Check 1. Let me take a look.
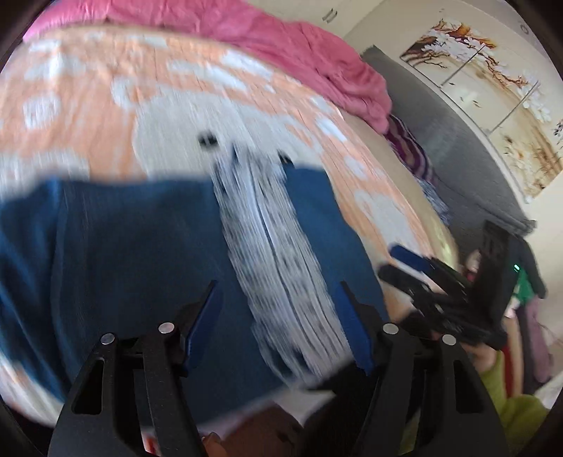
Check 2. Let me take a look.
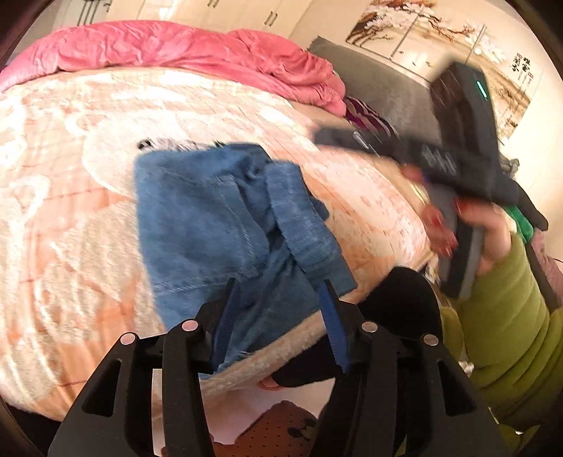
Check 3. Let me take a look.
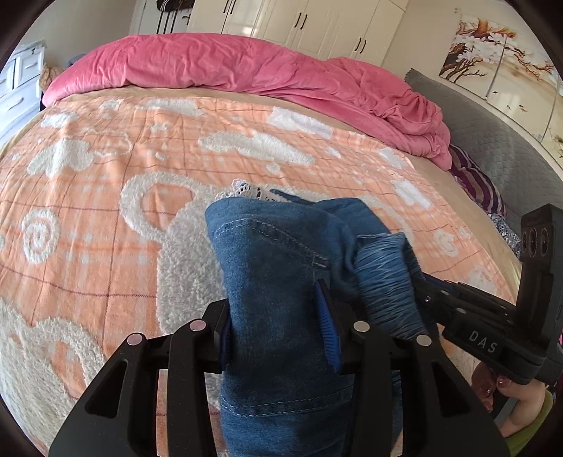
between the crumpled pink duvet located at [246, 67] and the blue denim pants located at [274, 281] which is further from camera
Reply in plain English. Of the crumpled pink duvet located at [246, 67] and the blue denim pants located at [274, 281], the one sitting further away is the crumpled pink duvet.
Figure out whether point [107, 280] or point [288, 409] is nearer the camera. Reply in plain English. From the camera's viewpoint, the closer of point [288, 409] and point [107, 280] is point [288, 409].
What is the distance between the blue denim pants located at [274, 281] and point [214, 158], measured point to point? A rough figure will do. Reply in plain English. A straight line from the blue denim pants located at [274, 281] to point [214, 158] would be 22 cm long.
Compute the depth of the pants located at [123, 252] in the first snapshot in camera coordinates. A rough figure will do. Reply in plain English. The picture puts the pants located at [123, 252] in the first snapshot at a depth of 10 cm.
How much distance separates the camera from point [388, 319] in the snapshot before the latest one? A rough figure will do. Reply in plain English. The distance between the lens and point [388, 319] in the snapshot before the latest one is 24 cm.
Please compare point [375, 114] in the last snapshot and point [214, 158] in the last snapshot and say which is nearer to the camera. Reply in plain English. Comparing how far point [375, 114] in the last snapshot and point [214, 158] in the last snapshot are from the camera, the nearer is point [214, 158] in the last snapshot.
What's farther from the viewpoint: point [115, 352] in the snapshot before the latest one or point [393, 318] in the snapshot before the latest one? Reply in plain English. Looking at point [115, 352] in the snapshot before the latest one and point [393, 318] in the snapshot before the latest one, the one further back is point [393, 318] in the snapshot before the latest one.
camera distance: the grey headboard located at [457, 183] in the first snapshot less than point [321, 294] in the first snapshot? no
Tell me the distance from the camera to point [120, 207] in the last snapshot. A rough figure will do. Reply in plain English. The camera is separated from point [120, 207] in the last snapshot by 16 cm.
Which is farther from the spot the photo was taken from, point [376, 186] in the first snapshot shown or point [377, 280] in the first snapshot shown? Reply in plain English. Depth comparison of point [376, 186] in the first snapshot shown and point [377, 280] in the first snapshot shown: the farther is point [376, 186] in the first snapshot shown.
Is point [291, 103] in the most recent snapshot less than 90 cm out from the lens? yes
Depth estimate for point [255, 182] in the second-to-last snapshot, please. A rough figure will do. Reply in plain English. Relative to the camera, point [255, 182] in the second-to-last snapshot sits at a depth of 19 cm.
